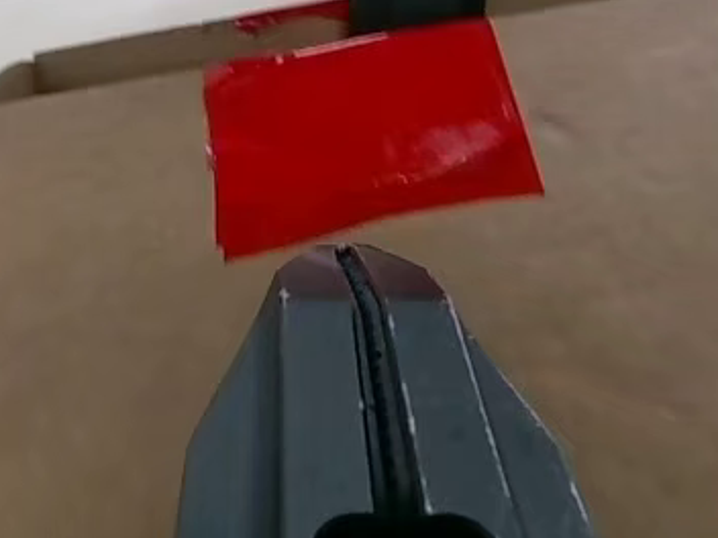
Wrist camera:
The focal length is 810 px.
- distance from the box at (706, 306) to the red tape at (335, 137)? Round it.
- 0.06 m
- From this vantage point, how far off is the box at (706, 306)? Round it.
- 0.10 m
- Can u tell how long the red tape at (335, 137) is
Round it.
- 0.05 m
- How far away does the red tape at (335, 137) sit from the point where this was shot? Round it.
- 0.12 m
